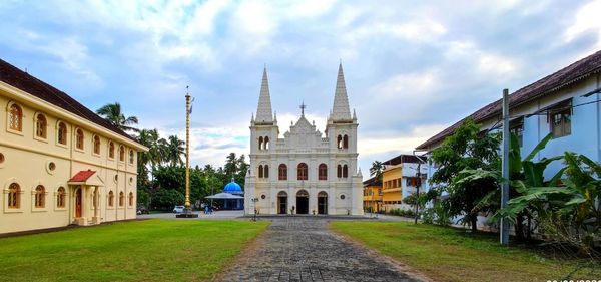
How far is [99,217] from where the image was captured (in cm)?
2736

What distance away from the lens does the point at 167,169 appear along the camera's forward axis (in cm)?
5816

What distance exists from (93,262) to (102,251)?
234 centimetres

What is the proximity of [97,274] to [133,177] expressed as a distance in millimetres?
26748

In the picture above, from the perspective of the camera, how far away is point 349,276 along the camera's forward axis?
943 cm

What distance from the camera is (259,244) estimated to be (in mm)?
16109

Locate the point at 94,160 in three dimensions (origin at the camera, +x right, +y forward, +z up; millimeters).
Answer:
(-11357, 27094, -1050)

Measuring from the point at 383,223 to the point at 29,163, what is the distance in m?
21.2

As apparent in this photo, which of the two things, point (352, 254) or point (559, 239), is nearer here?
point (559, 239)

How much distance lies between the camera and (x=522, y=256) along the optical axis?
12438 mm

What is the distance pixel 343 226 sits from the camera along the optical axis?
28406 millimetres

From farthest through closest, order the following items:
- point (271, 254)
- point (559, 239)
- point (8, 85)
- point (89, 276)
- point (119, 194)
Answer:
point (119, 194) > point (8, 85) > point (271, 254) > point (89, 276) > point (559, 239)

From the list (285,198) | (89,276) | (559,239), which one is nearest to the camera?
(559,239)

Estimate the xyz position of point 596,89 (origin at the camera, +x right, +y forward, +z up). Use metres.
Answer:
(8.68, 14.40, 1.50)

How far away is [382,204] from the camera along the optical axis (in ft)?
231

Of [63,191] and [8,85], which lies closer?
[8,85]

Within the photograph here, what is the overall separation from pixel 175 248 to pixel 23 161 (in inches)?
391

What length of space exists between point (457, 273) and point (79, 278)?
7.09 meters

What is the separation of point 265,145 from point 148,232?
35904 millimetres

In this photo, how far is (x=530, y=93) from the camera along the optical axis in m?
18.3

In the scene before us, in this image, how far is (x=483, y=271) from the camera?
32.7 ft

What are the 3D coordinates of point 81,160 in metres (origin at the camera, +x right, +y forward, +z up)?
(-11.23, 25.20, -0.98)

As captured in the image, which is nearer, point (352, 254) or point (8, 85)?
point (352, 254)
